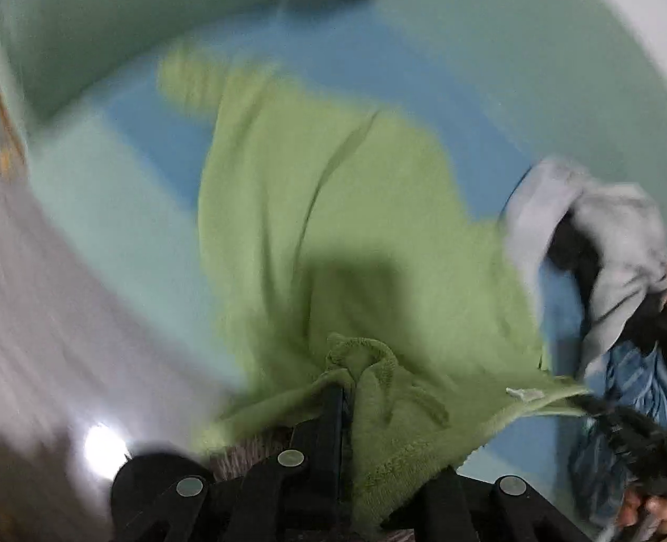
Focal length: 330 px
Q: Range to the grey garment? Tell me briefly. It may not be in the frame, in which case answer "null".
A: 14.8 inches, roughly.
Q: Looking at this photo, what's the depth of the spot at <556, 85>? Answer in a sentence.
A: It's about 15.9 inches away.
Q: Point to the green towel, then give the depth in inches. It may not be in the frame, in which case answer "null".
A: <331, 244>, 10.4 inches
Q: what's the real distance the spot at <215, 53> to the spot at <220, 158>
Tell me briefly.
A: Looks like 6.3 inches.
